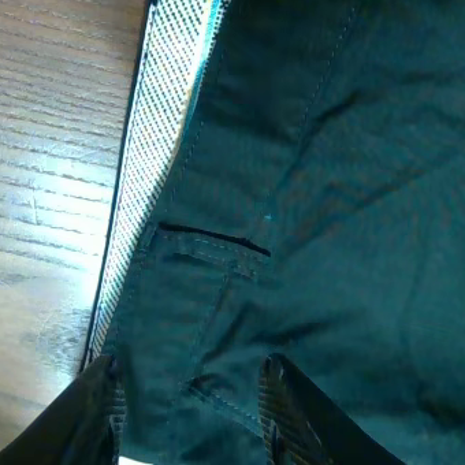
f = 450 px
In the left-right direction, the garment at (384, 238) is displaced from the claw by 0.079 m right.
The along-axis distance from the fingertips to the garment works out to 0.087 m.
